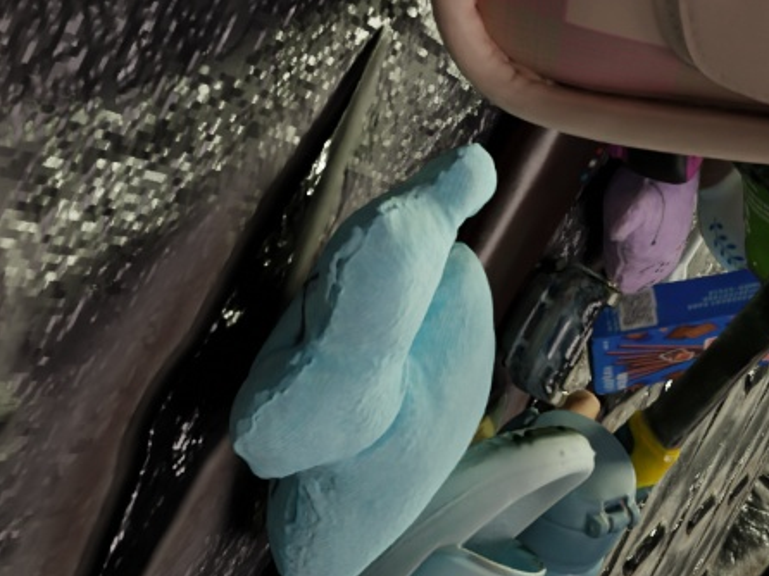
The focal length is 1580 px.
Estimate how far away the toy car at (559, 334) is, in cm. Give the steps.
Edge pixels: (586, 266), (523, 393)
Physical size ≈ 6.0 cm
Size in the image = √((586 − 523)² + (393 − 266)²) = 142 px
Distance = focal length × physical size / size in the image = 1580 × 6.0 / 142 = 66.8 cm
